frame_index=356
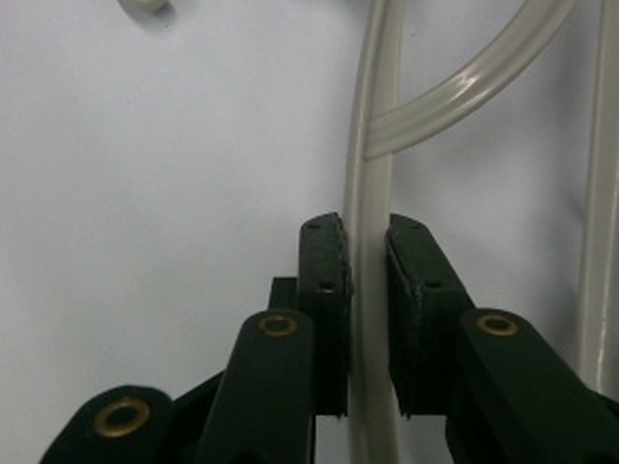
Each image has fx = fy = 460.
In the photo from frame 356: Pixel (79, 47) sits 0.135m from the camera.
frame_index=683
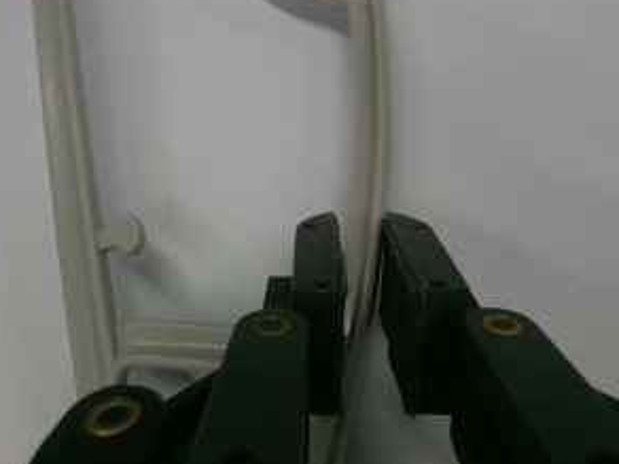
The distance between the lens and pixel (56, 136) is 0.124m.
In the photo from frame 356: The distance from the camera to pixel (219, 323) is 0.113m.
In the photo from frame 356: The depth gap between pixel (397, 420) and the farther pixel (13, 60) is 0.050m.
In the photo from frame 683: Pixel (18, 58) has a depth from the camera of 0.149m.
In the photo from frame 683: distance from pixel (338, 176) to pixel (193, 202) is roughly 0.040m
